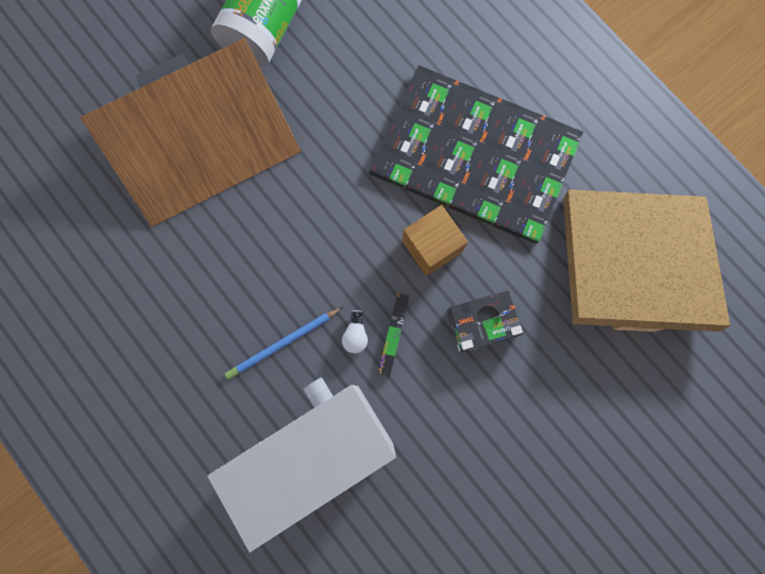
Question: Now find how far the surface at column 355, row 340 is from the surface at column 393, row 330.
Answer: 0.043 m

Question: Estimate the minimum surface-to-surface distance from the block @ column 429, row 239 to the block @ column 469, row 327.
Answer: 0.042 m

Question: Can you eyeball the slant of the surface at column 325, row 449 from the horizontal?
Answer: 0 degrees

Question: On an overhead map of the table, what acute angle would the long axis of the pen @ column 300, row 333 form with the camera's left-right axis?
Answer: 31 degrees

